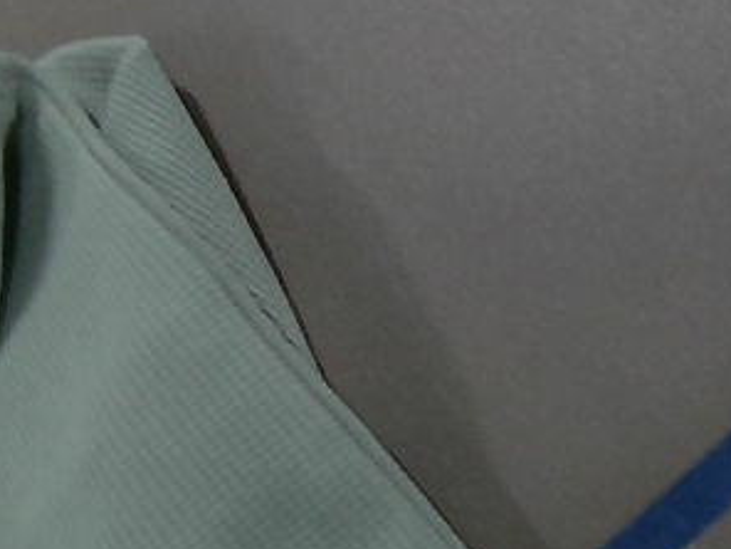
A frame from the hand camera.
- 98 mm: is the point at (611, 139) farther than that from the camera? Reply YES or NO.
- YES
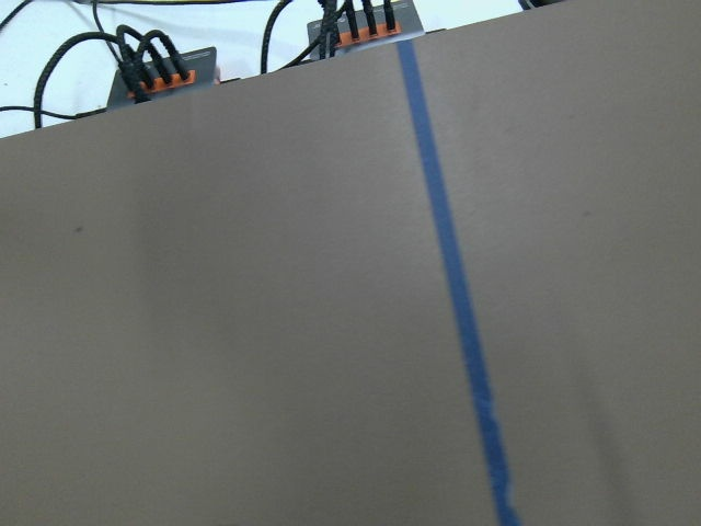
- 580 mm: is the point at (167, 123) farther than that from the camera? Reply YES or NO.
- NO
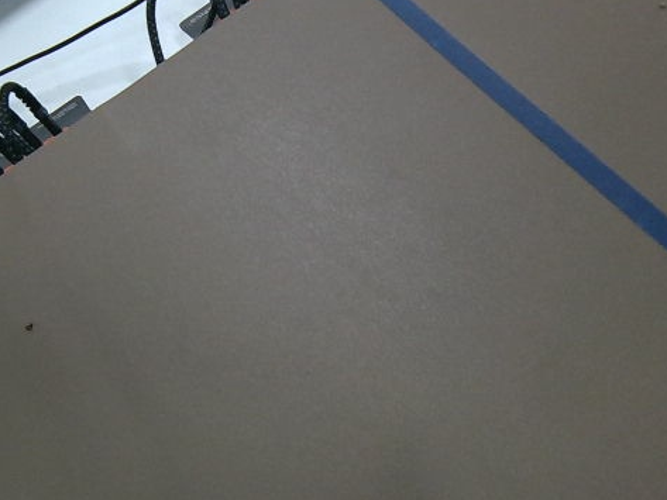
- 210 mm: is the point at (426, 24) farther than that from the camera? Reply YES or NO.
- YES
